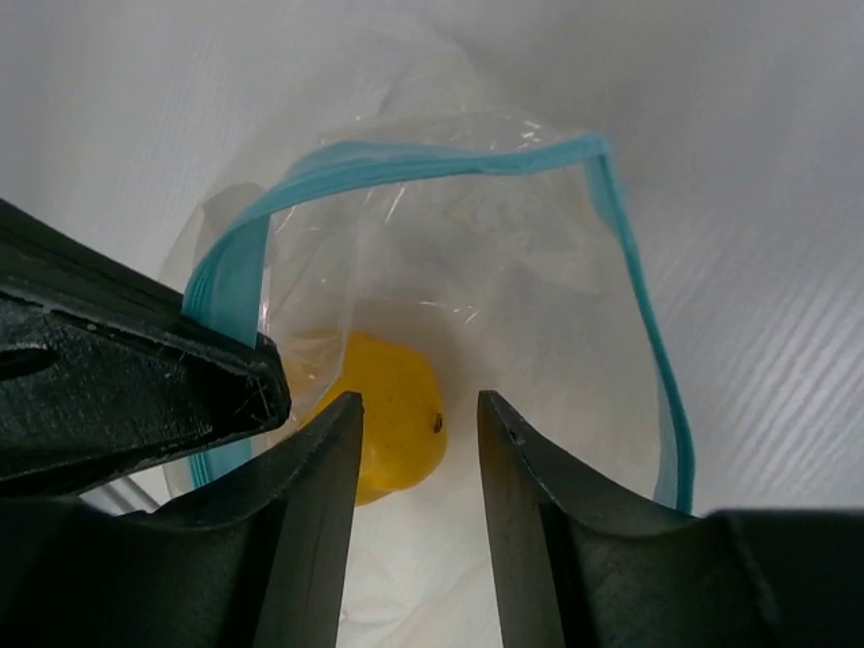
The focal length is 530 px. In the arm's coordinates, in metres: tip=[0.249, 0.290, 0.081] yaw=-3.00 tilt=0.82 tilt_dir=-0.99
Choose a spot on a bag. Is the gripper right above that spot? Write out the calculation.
Bag: pixel (463, 236)
Where the gripper would land: (492, 356)
Offset right in the picture ~ -0.012 m
Offset up in the picture ~ 0.047 m
Picture right, in the arm's axes = (cos(yaw), sin(yaw)) = (cos(-3.00), sin(-3.00)) = (-0.990, -0.141)
Picture up, in the arm's axes = (-sin(yaw), cos(yaw)) = (0.141, -0.990)
Move = offset right * picture right + offset up * picture up = -0.012 * (-0.990, -0.141) + 0.047 * (0.141, -0.990) = (0.019, -0.045) m
Goal = tip + move = (0.249, 0.290) + (0.019, -0.045) = (0.268, 0.245) m
Distance to move = sqrt(0.019**2 + (-0.045)**2) = 0.049 m
Lined up (within 0.02 m)? 0.049 >= 0.02, so no
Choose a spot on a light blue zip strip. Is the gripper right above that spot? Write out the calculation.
Light blue zip strip: pixel (223, 290)
Where the gripper would land: (492, 356)
Offset right in the picture ~ -0.008 m
Offset up in the picture ~ 0.035 m
Picture right, in the arm's axes = (cos(yaw), sin(yaw)) = (cos(-3.00), sin(-3.00)) = (-0.990, -0.141)
Picture up, in the arm's axes = (-sin(yaw), cos(yaw)) = (0.141, -0.990)
Move = offset right * picture right + offset up * picture up = -0.008 * (-0.990, -0.141) + 0.035 * (0.141, -0.990) = (0.013, -0.034) m
Goal = tip + move = (0.249, 0.290) + (0.013, -0.034) = (0.262, 0.256) m
Distance to move = sqrt(0.013**2 + (-0.034)**2) = 0.036 m
Lined up (within 0.02 m)? 0.036 >= 0.02, so no
